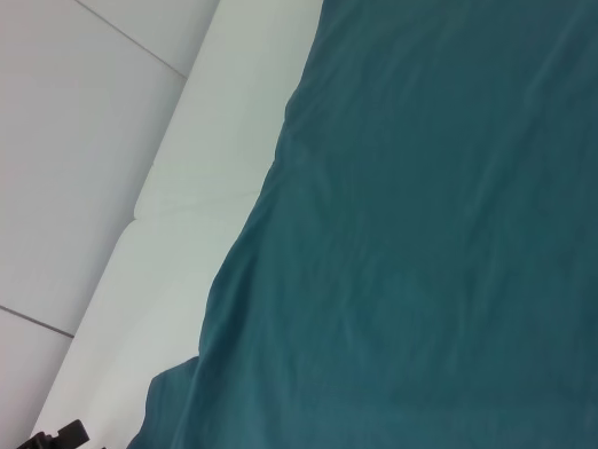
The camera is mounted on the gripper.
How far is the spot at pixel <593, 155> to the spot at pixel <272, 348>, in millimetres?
Approximately 266 millimetres.
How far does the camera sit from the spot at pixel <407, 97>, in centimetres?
The camera is 54.7 centimetres from the spot at pixel <407, 97>.
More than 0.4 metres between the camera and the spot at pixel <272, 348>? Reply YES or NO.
YES
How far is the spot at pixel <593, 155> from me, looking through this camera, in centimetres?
38.8 centimetres from the camera.
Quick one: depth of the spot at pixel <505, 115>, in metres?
0.455 metres from the camera.
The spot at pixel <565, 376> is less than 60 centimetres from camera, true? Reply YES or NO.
YES
